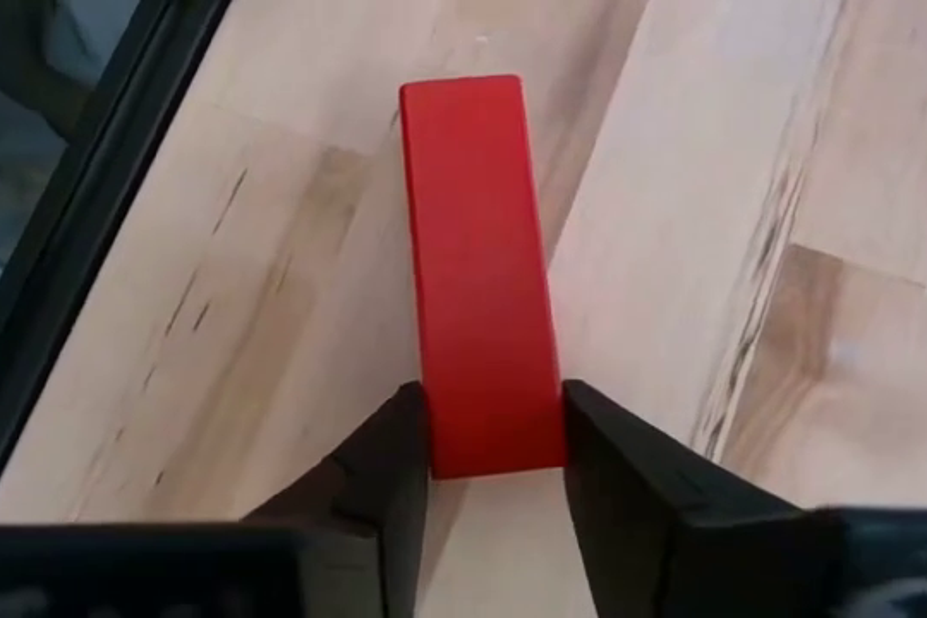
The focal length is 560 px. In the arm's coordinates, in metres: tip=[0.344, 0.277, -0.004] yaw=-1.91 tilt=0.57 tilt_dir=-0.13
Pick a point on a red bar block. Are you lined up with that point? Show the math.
Red bar block: pixel (483, 290)
Where the gripper would land: (496, 405)
Offset right in the image ~ -0.002 m
Offset up in the image ~ 0.021 m
Image right, in the arm's axes = (cos(yaw), sin(yaw)) = (cos(-1.91), sin(-1.91)) = (-0.333, -0.943)
Image up, in the arm's axes = (-sin(yaw), cos(yaw)) = (0.943, -0.333)
Move = offset right * image right + offset up * image up = -0.002 * (-0.333, -0.943) + 0.021 * (0.943, -0.333) = (0.020, -0.005) m
New position = tip + move = (0.344, 0.277) + (0.020, -0.005) = (0.364, 0.272) m
Distance to move = sqrt(0.020**2 + (-0.005)**2) = 0.021 m
Lined up (within 0.02 m)? 0.021 >= 0.02, so no
